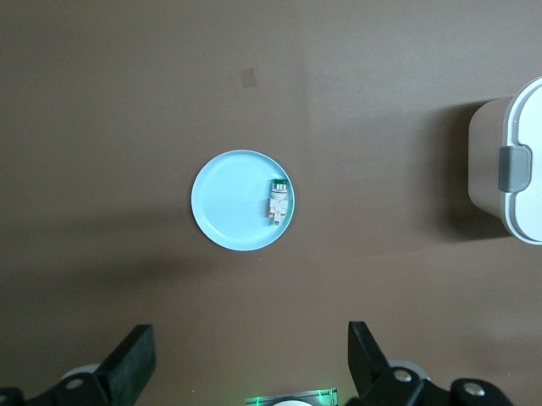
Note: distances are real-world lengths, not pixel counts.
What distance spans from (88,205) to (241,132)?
0.310 metres

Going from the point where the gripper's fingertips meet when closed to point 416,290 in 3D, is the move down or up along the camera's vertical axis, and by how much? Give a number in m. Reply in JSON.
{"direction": "down", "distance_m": 0.103}

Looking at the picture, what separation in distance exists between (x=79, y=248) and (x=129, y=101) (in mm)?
288

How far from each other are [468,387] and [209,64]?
56.6cm

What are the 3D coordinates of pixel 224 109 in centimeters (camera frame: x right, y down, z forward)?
(-8.4, -16.8, 56.6)

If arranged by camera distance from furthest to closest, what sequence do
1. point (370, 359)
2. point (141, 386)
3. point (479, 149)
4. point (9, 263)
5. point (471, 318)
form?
point (471, 318) → point (9, 263) → point (479, 149) → point (141, 386) → point (370, 359)

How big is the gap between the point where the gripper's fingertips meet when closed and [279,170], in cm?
43.4

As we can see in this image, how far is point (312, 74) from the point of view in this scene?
558 mm

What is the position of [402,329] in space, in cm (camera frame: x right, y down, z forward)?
(26.1, 24.9, 66.0)

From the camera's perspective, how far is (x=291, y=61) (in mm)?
552

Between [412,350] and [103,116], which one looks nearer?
[103,116]

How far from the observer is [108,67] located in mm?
548

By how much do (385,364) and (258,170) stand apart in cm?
49.1

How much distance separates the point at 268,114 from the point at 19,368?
708mm

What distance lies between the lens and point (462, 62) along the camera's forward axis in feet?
1.831

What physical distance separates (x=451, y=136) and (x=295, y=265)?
368 mm

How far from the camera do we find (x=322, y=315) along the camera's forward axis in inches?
25.60

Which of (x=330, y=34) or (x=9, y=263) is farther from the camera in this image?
(x=9, y=263)

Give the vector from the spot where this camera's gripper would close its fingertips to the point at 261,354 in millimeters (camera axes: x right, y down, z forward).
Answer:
(-15, 240, 501)

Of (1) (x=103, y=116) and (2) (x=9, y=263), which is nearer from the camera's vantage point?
(1) (x=103, y=116)

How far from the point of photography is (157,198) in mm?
595

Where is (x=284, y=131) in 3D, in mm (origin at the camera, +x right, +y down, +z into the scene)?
(18, -132, 576)

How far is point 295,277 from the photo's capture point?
632mm

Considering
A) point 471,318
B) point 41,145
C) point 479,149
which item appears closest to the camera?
point 479,149

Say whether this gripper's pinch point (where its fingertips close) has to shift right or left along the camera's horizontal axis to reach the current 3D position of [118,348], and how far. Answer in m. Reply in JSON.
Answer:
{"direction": "left", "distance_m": 0.050}

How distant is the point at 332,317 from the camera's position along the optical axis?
651mm

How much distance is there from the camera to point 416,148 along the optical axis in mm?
587
